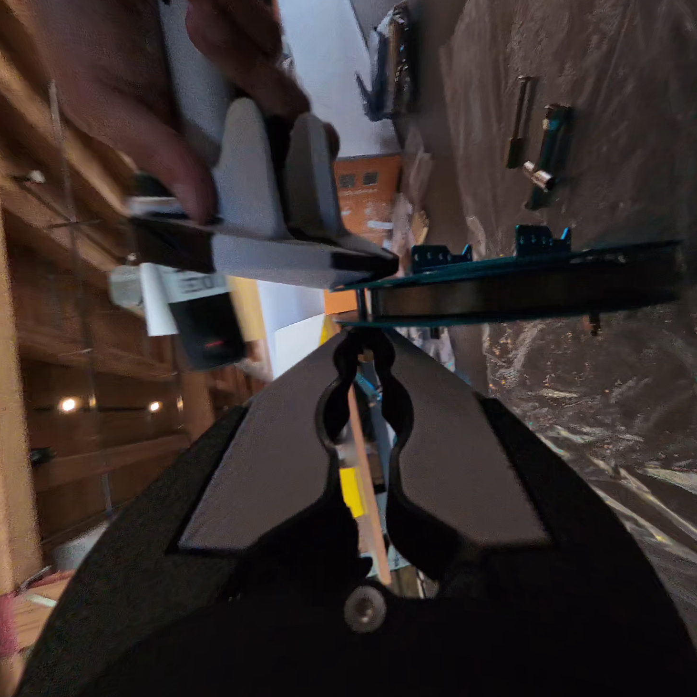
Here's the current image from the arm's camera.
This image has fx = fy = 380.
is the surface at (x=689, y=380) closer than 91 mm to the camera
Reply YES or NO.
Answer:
NO
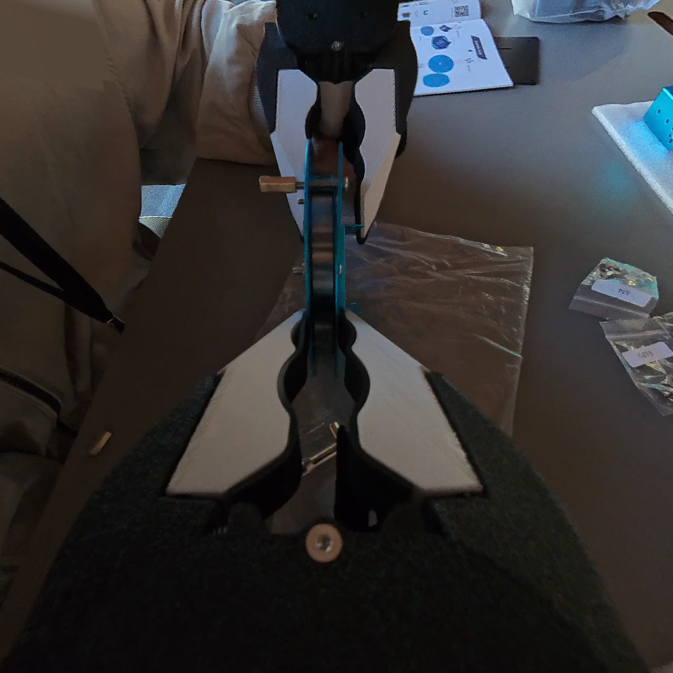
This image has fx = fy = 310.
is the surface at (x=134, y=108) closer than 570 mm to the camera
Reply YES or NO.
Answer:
YES
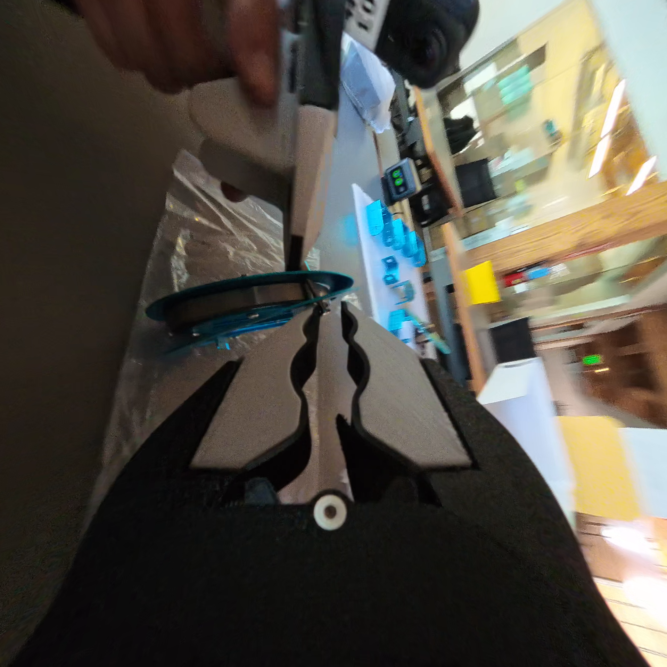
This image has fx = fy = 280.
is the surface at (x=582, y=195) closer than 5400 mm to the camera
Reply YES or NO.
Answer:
YES
